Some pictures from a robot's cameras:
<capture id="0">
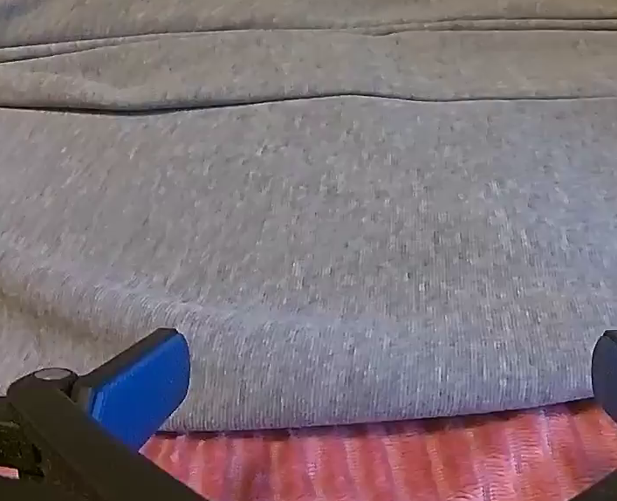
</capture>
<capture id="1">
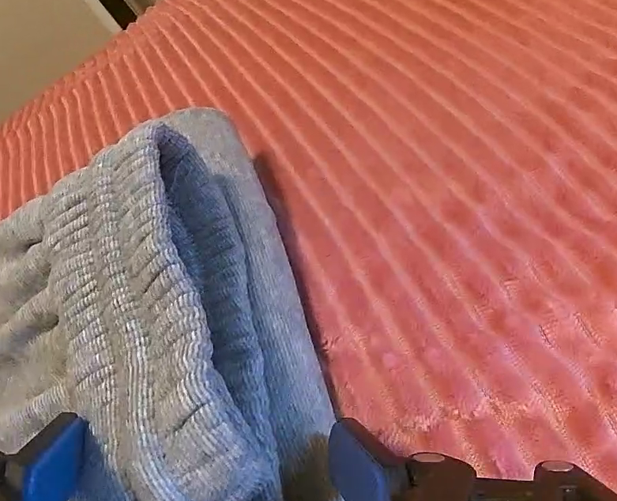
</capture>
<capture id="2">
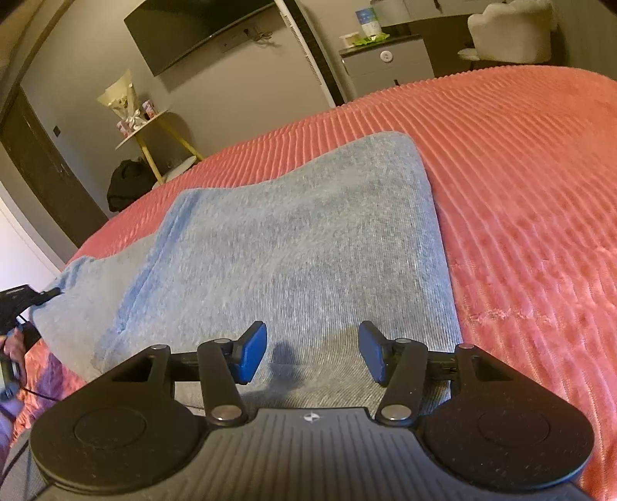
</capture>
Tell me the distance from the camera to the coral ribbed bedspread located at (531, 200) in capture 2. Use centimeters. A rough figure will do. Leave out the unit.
17
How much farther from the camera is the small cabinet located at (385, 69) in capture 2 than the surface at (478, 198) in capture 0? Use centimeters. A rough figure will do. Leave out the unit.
81
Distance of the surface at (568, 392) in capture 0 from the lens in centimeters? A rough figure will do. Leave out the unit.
19
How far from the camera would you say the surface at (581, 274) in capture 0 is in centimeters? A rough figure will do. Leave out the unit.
22
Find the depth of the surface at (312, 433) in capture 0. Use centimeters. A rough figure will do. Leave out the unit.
20
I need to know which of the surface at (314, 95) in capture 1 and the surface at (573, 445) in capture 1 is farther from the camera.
surface at (314, 95) in capture 1
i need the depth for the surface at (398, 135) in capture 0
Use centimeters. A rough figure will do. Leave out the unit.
29
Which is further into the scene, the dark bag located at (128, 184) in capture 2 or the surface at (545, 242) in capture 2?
dark bag located at (128, 184) in capture 2
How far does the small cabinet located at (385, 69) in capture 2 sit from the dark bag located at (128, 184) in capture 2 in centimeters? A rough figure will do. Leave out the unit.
174
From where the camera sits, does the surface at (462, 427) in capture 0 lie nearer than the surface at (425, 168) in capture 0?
yes
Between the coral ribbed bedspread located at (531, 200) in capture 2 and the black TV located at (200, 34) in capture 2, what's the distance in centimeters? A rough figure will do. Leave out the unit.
184
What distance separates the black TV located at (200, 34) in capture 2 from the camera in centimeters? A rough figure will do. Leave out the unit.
119
